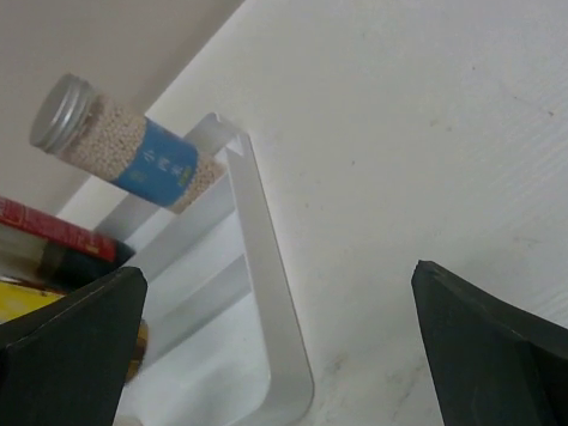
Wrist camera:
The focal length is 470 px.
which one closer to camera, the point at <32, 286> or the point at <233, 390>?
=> point at <233, 390>
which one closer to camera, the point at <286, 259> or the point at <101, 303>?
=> point at <101, 303>
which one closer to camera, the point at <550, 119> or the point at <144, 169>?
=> point at <550, 119>
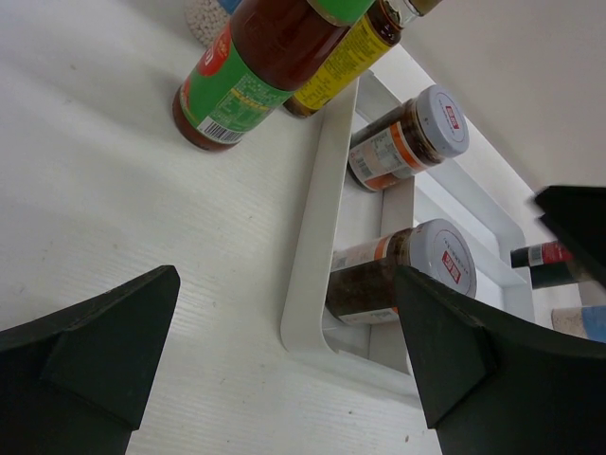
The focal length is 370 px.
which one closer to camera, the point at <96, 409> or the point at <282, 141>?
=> point at <96, 409>
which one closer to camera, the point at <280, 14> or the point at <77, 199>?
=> point at <280, 14>
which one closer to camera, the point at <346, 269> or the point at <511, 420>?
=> point at <511, 420>
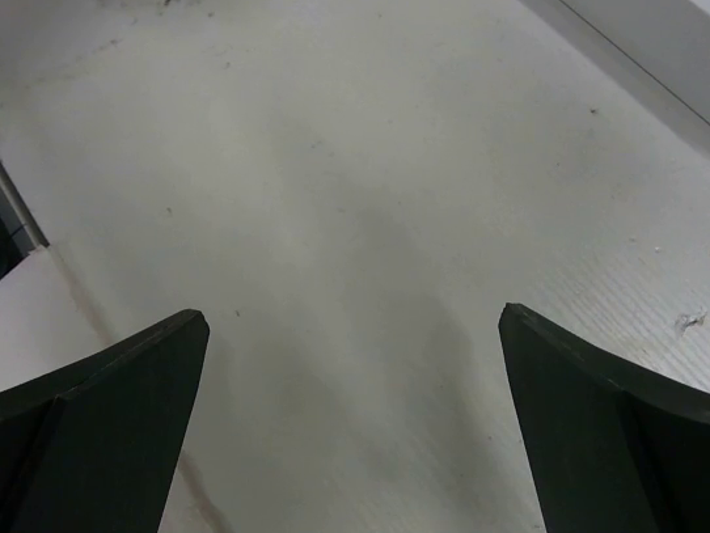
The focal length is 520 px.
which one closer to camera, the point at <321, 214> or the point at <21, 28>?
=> point at <321, 214>
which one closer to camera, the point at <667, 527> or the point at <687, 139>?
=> point at <667, 527>
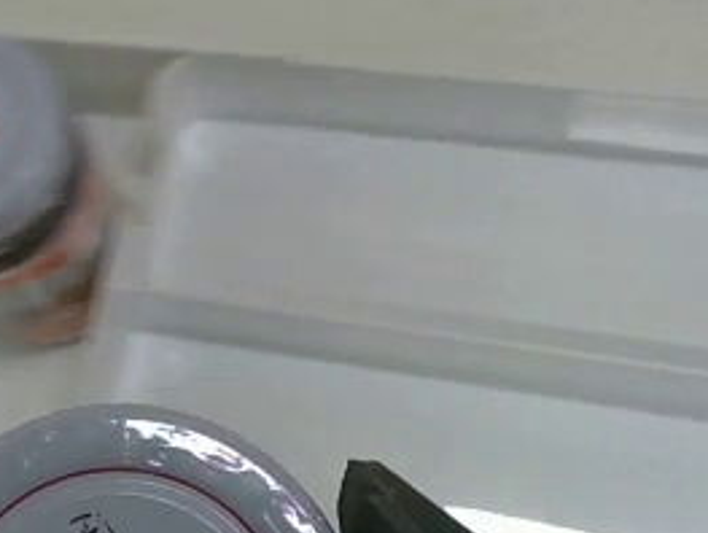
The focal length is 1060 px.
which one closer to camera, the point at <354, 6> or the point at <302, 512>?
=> point at <302, 512>
